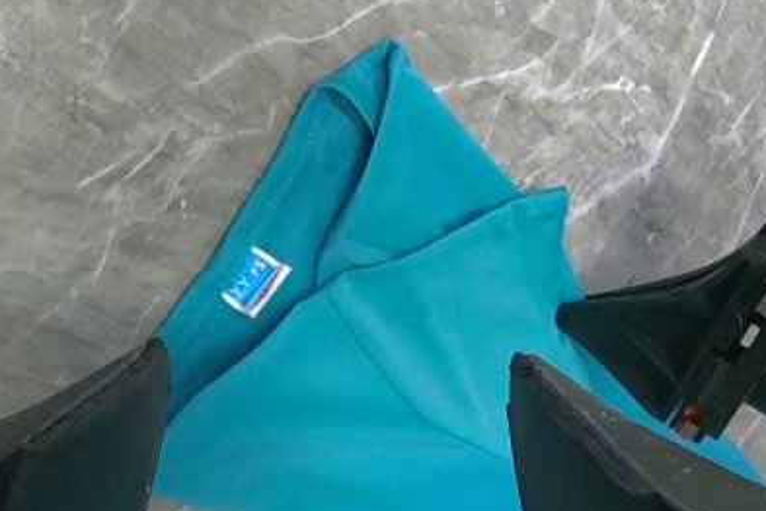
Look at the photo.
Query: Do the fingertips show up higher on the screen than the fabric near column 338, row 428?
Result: yes
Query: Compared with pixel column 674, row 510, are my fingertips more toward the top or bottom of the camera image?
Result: top
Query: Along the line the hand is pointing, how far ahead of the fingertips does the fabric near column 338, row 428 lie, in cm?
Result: 8.2
